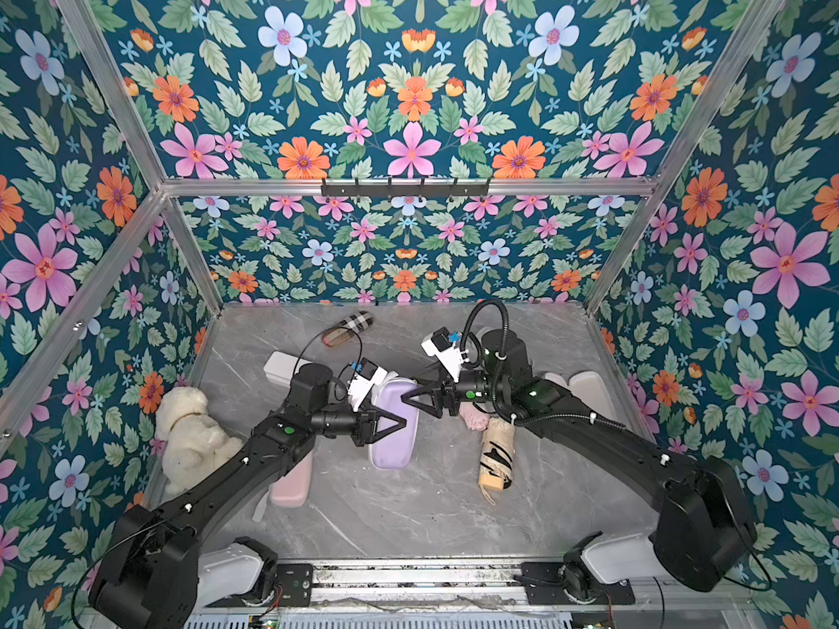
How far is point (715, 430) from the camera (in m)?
0.828
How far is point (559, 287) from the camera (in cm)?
122.2
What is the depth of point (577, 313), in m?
1.222
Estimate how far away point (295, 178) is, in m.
0.948
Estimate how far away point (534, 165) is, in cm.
92.7
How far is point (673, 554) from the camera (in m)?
0.453
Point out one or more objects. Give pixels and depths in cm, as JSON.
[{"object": "metal hook rail", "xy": [356, 190], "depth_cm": 93.6}, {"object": "cream plush teddy bear", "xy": [196, 447], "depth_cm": 82.7}]
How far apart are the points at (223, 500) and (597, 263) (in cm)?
114.0
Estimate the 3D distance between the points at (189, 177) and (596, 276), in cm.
115.6
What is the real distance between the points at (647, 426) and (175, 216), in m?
1.322
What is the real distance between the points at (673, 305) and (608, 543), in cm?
61.8
